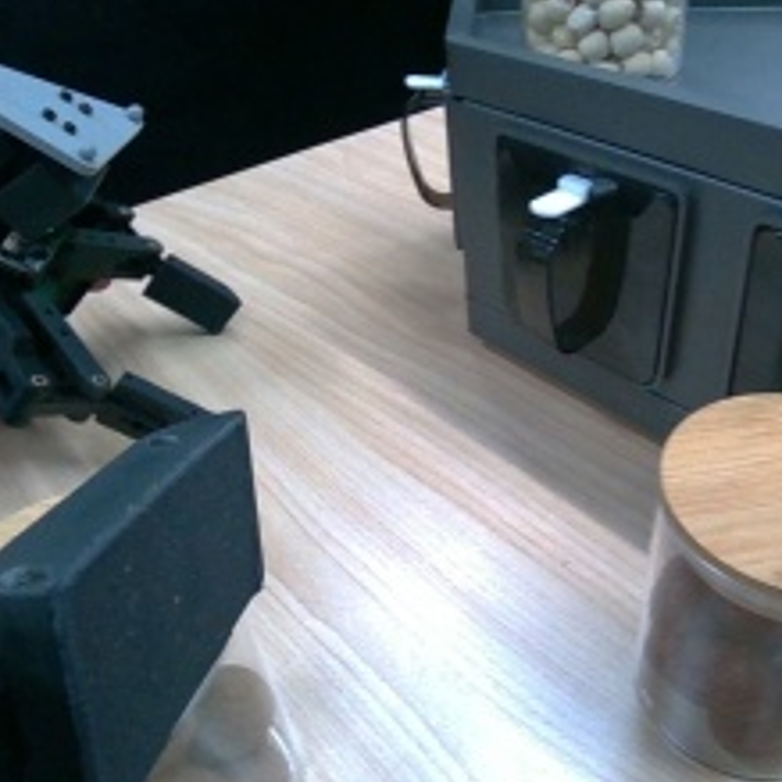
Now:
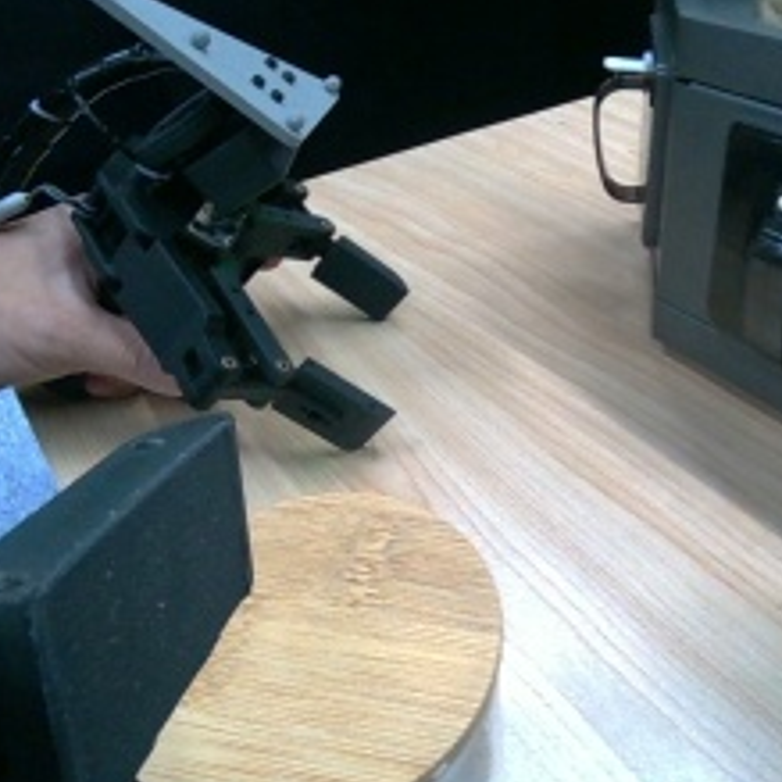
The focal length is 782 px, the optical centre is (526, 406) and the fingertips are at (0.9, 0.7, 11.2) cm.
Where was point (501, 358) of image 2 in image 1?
[330, 361]
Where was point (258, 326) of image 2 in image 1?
[74, 345]
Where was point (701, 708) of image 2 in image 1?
[486, 658]
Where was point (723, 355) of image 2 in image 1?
[522, 344]
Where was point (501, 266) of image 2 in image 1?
[338, 274]
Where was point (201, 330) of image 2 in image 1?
[9, 351]
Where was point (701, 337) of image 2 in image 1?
[504, 329]
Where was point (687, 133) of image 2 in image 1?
[466, 145]
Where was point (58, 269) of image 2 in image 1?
out of view
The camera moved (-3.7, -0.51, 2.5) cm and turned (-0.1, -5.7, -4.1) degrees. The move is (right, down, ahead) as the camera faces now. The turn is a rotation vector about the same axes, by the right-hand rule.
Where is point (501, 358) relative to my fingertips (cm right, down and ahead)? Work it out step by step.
Match in image 1: (330, 361)
Lens distortion: small
Corrected for the turn = (330, 361) rotated by (0.1, 5.7, 4.1) degrees = (415, 350)
Disparity in x = 415 − 501 = -86 px
Pixels from centre = 415 − 526 = -111 px
Depth = (focal length × move right − pixels from centre × move ahead) ÷ disparity = (782 × (-3.7) − (-111) × 2.5) ÷ (-86) = (-2893.4 − (-277.5)) ÷ (-86) = -2615.9 ÷ (-86) = 30.4 cm
Right of the camera = (x − centre x) × depth ÷ focal length = (501 − 526) × 30.4 ÷ 782 = -1.0 cm
Down from the camera = (y − centre y) × depth ÷ focal length = (358 − 406) × 30.4 ÷ 782 = -1.9 cm
Offset = (right, down, depth) − fingertips = (-1.0, -1.9, 30.4) − (0.9, 0.7, 11.2) = (-1.9, -2.6, 19.2) cm
Between the fingers? no
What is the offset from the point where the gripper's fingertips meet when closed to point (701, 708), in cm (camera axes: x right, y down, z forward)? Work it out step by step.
Match in image 1: (486, 658)
Lens distortion: small
Corrected for the turn = (486, 658) rotated by (0.1, 5.7, 4.1) degrees = (546, 655)
Disparity in x = 546 − 701 = -155 px
Pixels from centre = 546 − 526 = 20 px
Depth = (focal length × move right − pixels from centre × move ahead) ÷ disparity = (782 × (-3.7) − 20 × 2.5) ÷ (-155) = (-2893.4 − 50) ÷ (-155) = -2943.4 ÷ (-155) = 19.0 cm
Right of the camera = (x − centre x) × depth ÷ focal length = (701 − 526) × 19.0 ÷ 782 = 4.3 cm
Down from the camera = (y − centre y) × depth ÷ focal length = (708 − 406) × 19.0 ÷ 782 = 7.3 cm
Offset = (right, down, depth) − fingertips = (4.3, 7.3, 19.0) − (0.9, 0.7, 11.2) = (3.4, 6.6, 7.8) cm
Between the fingers? no
